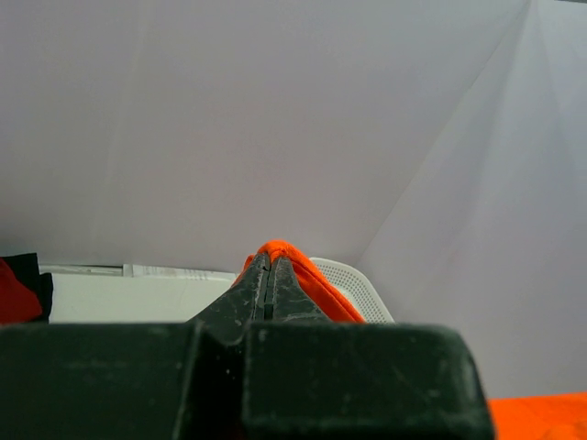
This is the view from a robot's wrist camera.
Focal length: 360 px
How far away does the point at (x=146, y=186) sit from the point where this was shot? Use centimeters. 80.2 cm
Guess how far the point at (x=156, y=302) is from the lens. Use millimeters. 830 mm
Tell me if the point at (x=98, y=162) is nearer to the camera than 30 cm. no
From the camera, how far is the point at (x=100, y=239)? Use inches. 32.8 in
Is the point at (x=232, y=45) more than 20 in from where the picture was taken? yes
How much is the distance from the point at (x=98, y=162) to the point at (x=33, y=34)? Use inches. 9.5 in
